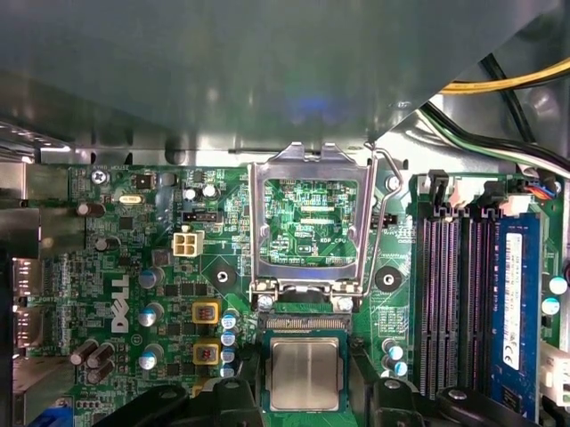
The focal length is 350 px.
**Question:** camera to the point at column 229, row 68 longer than camera to the green motherboard at column 117, row 261?
**Answer:** no

**Question:** Let me know the depth of the cpu at column 305, row 374.
**Answer:** 154 millimeters

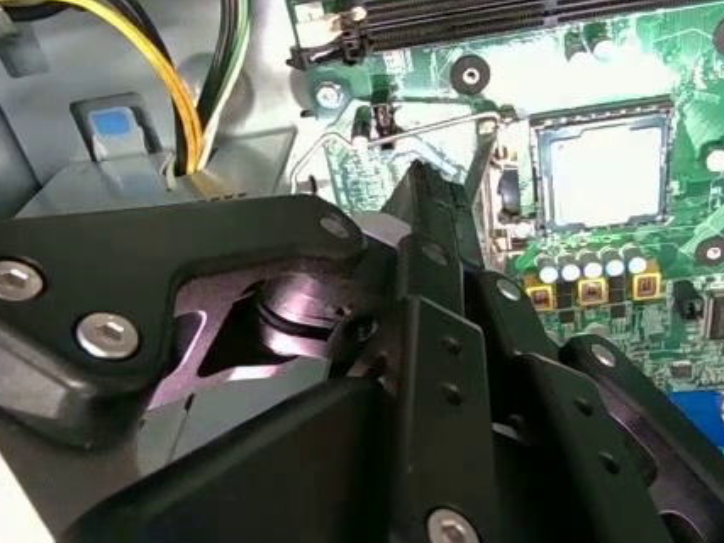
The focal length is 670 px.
**Question:** camera to the point at column 599, row 440 longer than camera to the cpu at column 602, row 172?
**Answer:** no

**Question:** Let me know the depth of the point at column 180, row 192.
**Answer:** 203 millimeters

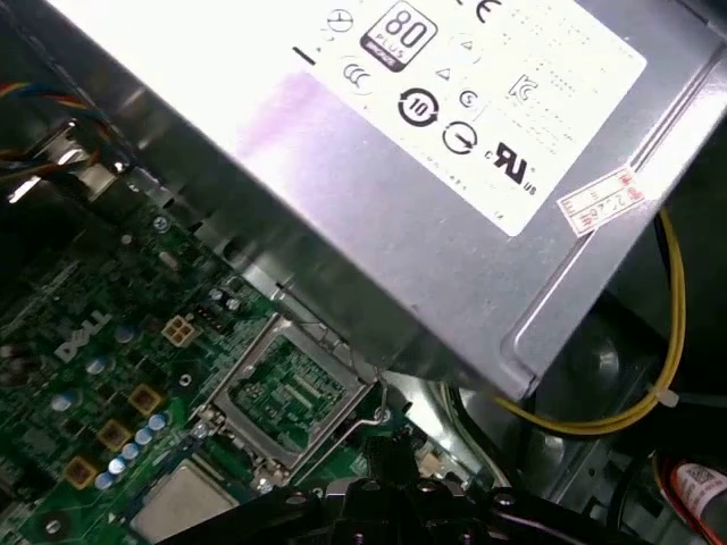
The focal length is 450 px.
**Question:** camera to the silver power supply at column 398, row 149 longer than camera to the cpu at column 183, row 504?
**Answer:** no

**Question:** Let me know the depth of the point at column 467, row 285.
**Answer:** 68 millimeters

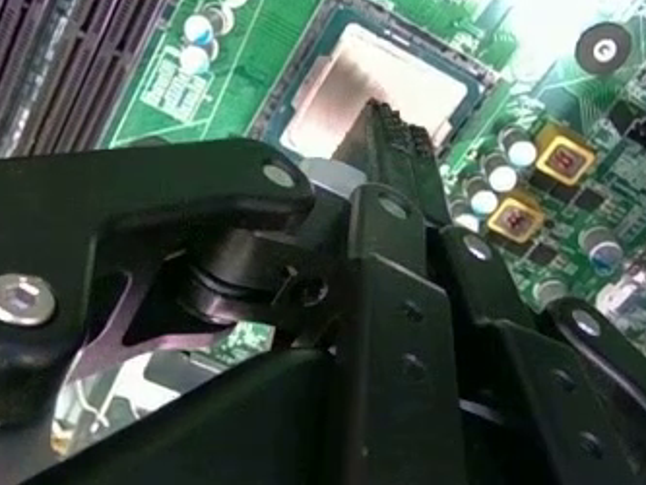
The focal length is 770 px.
**Question:** camera to the point at column 530, row 57 longer than camera to the point at column 619, row 449?
**Answer:** yes

**Question:** Let me know the depth of the cpu at column 342, row 96.
**Answer:** 169 millimeters

